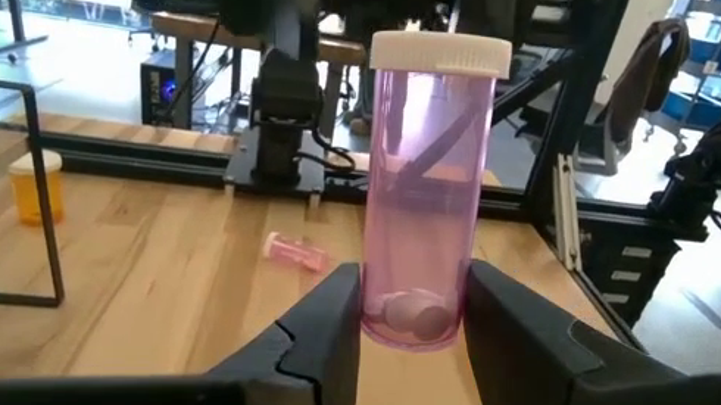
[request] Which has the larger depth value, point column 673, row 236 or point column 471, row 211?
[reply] Point column 673, row 236
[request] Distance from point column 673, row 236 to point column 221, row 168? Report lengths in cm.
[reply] About 65 centimeters
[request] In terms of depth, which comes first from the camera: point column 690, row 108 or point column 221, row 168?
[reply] Point column 221, row 168
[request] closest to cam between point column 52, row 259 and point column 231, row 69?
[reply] Point column 52, row 259
